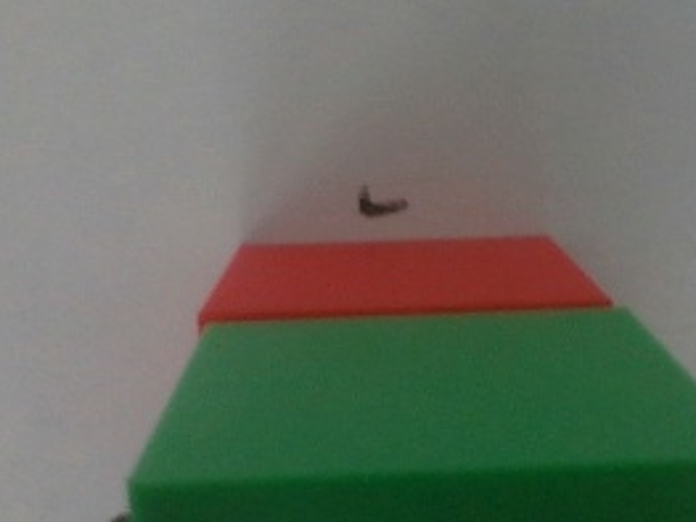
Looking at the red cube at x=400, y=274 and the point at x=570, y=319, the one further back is the red cube at x=400, y=274.
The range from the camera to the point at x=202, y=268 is 18.0 cm.
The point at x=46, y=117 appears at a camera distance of 17.7 cm.
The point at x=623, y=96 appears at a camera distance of 17.5 cm.
